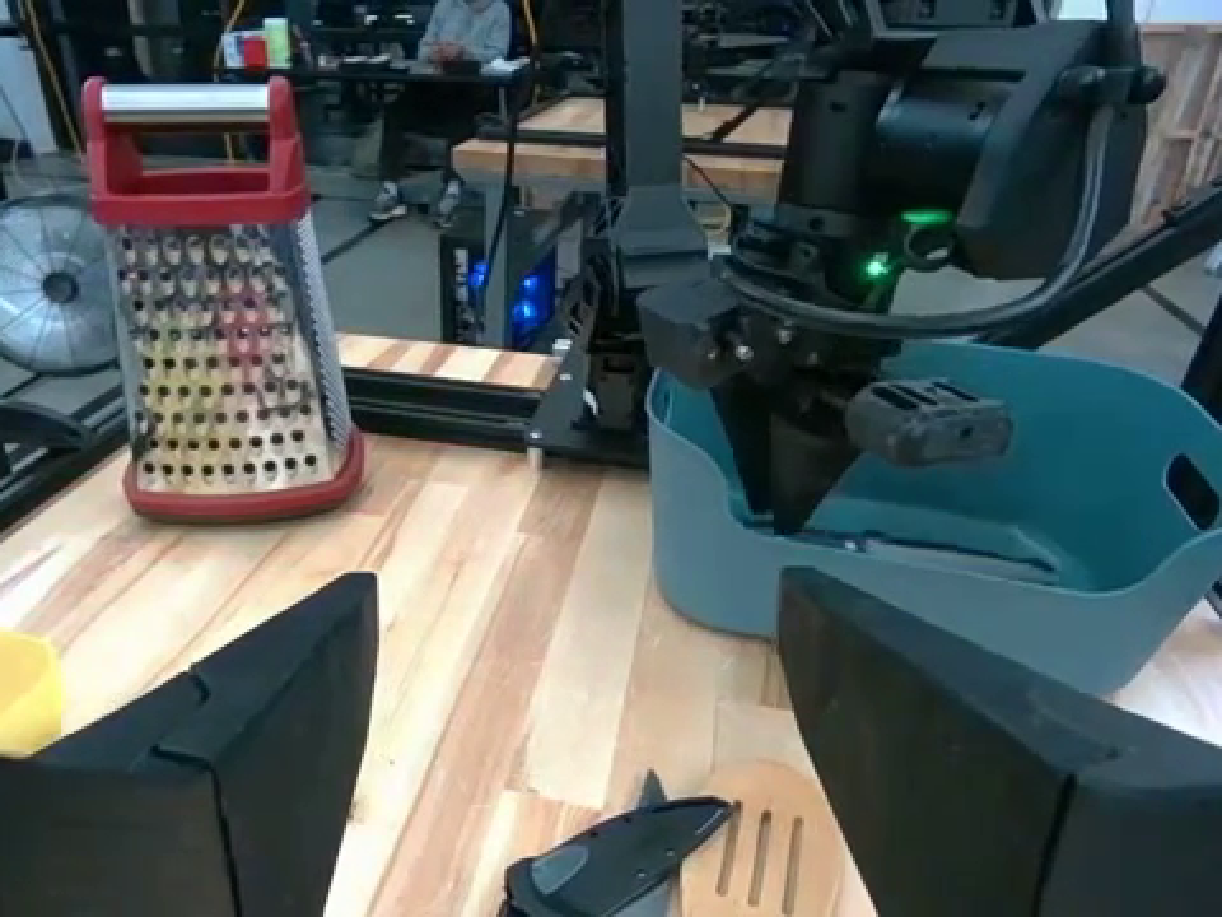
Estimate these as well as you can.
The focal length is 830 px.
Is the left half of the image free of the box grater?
no
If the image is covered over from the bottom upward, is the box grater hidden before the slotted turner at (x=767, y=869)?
no
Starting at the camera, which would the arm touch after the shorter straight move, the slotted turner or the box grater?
the slotted turner
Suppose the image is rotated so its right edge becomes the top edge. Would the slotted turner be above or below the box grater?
above
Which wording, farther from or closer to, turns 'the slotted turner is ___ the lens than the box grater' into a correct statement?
closer to
